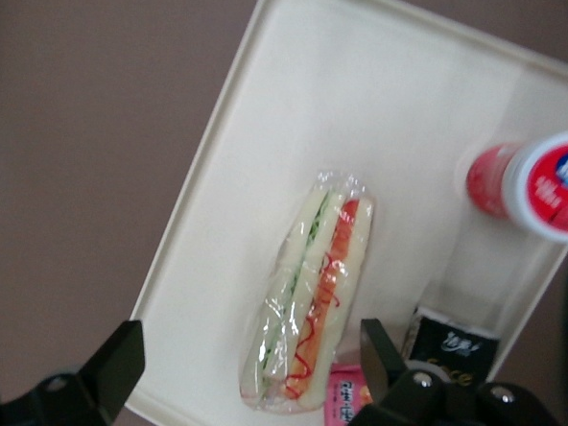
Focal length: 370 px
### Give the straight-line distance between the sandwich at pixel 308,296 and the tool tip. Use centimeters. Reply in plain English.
Straight-line range from the fingertips to the sandwich at pixel 308,296: 7.7 cm.

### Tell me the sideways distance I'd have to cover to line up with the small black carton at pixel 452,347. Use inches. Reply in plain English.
The lateral offset of the small black carton at pixel 452,347 from the gripper fingertips is 5.0 in right.

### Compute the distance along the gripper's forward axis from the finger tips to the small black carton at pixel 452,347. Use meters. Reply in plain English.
The axial distance from the jaws to the small black carton at pixel 452,347 is 0.086 m.

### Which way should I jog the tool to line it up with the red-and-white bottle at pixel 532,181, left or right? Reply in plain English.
To center on the red-and-white bottle at pixel 532,181, the arm must translate right.

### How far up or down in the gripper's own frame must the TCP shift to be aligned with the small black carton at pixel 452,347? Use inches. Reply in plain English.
The gripper's vertical error to the small black carton at pixel 452,347, expressed in its own frame, is 2.4 in down.

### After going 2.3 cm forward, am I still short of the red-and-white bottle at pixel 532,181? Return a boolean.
true

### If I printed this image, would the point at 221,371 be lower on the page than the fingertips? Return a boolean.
True.

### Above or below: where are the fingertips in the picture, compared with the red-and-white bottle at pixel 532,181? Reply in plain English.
The fingertips appear below the red-and-white bottle at pixel 532,181 in the picture.

